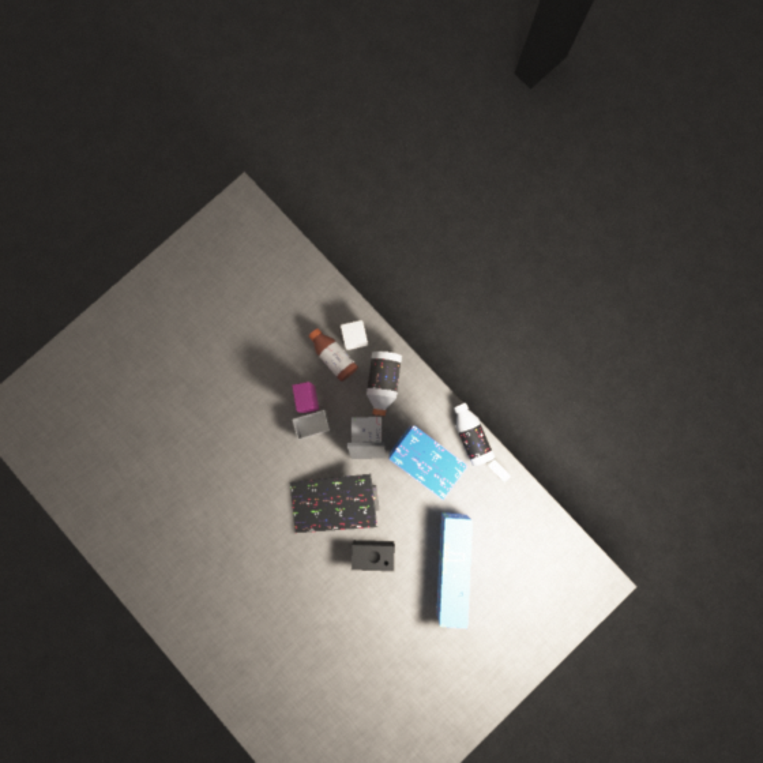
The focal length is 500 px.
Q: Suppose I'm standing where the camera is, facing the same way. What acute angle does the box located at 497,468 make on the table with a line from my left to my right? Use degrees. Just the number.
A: 46
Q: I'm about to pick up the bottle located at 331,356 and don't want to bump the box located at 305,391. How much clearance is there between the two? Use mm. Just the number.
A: 53
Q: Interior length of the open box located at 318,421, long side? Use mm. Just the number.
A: 71
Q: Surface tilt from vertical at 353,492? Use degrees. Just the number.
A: 73
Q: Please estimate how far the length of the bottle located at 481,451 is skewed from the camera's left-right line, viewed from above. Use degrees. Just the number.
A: 67
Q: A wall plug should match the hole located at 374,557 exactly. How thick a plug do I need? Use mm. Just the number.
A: 27
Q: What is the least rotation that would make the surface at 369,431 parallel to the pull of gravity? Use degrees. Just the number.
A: 90
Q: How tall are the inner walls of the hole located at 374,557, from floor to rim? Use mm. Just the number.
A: 12
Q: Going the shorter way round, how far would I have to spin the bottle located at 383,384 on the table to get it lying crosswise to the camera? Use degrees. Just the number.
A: 83
